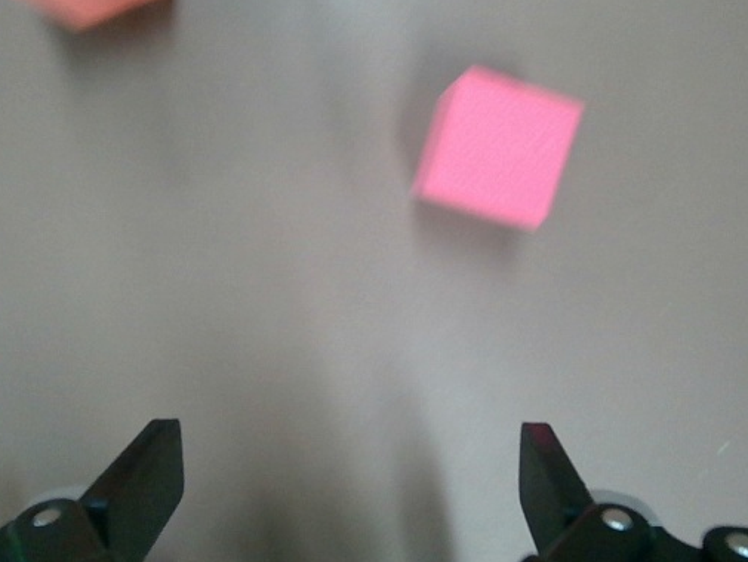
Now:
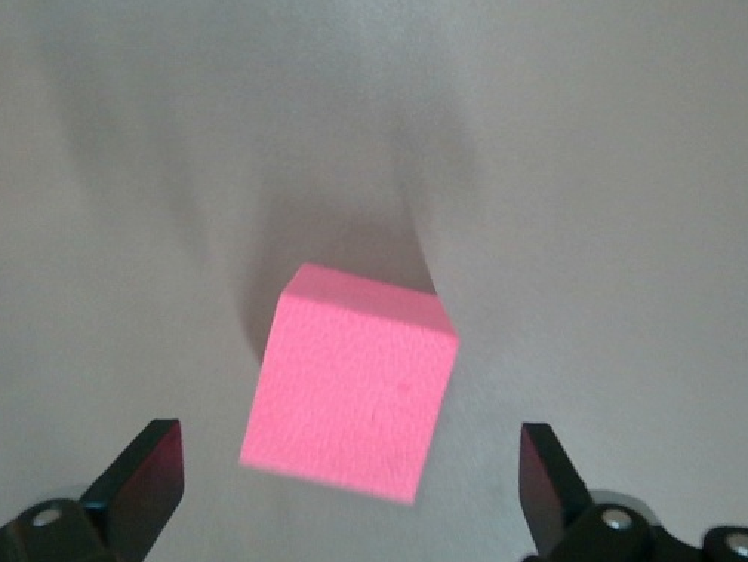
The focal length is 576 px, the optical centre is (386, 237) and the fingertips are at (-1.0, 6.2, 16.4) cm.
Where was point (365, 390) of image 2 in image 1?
[514, 142]
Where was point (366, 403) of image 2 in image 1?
[512, 152]
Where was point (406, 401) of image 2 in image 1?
[541, 151]
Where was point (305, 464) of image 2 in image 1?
[471, 190]
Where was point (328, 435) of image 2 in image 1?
[486, 171]
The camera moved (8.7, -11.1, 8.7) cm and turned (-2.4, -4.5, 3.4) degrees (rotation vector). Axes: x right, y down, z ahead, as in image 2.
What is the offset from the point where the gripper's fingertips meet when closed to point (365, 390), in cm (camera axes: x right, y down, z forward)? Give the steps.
Match in image 1: (514, 142)
Lens distortion: small
With the camera's turn undone = (514, 142) rotated by (2.4, 4.5, -3.4) degrees = (557, 106)
Parallax in y = 106 - 390 = -284 px
Pixels from centre = 106 - 237 = -131 px
Depth = (focal length * move down - pixels from centre * move ahead) / parallax = (576 * (-11.1) - (-131) * 8.7) / (-284) = (-6393.6 - (-1139.7)) / (-284) = -5253.9 / (-284) = 18.5 cm
Right of the camera = (x - centre x) * depth / focal length = (365 - 386) * 18.5 / 576 = -0.7 cm
Down from the camera = (y - centre y) * depth / focal length = (390 - 237) * 18.5 / 576 = 4.9 cm
From the fingertips = (right, down, depth) - fingertips = (-0.7, 4.9, 18.5) - (-1.0, 6.2, 16.4) = (0.3, -1.3, 2.1) cm
Between the fingers? no
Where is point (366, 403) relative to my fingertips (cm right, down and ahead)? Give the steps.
Match in image 1: (512, 152)
Lens distortion: small
With the camera's turn undone = (512, 152) rotated by (2.4, 4.5, -3.4) degrees = (555, 116)
Parallax in y = 116 - 403 = -287 px
Pixels from centre = 116 - 237 = -121 px
Depth = (focal length * move down - pixels from centre * move ahead) / parallax = (576 * (-11.1) - (-121) * 8.7) / (-287) = (-6393.6 - (-1052.7)) / (-287) = -5340.9 / (-287) = 18.6 cm
Right of the camera = (x - centre x) * depth / focal length = (366 - 386) * 18.6 / 576 = -0.6 cm
Down from the camera = (y - centre y) * depth / focal length = (403 - 237) * 18.6 / 576 = 5.4 cm
From the fingertips = (right, down, depth) - fingertips = (-0.6, 5.4, 18.6) - (-1.0, 6.2, 16.4) = (0.4, -0.8, 2.2) cm
Between the fingers? no
